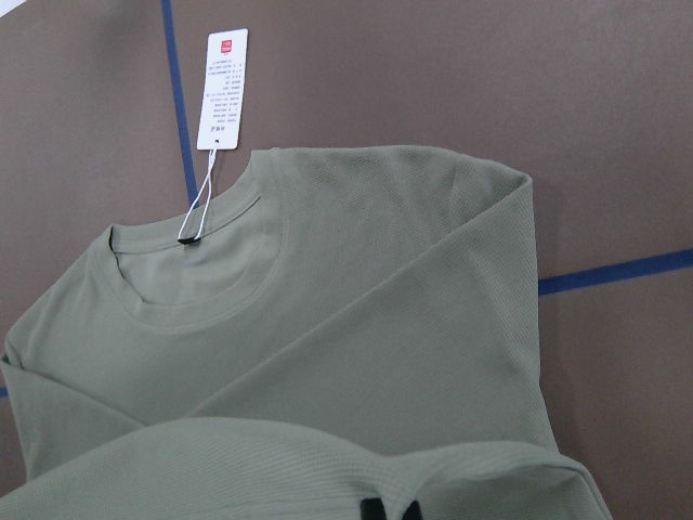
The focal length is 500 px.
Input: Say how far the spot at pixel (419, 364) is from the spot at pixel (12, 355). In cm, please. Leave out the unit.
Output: 41.9
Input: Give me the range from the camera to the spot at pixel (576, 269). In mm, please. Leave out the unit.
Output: 308
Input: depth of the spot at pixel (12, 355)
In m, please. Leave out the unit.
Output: 0.501
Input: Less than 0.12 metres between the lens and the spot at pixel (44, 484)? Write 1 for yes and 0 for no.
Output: 0
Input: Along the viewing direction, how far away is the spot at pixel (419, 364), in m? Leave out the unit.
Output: 0.339
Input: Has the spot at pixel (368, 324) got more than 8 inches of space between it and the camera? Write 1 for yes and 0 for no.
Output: 1
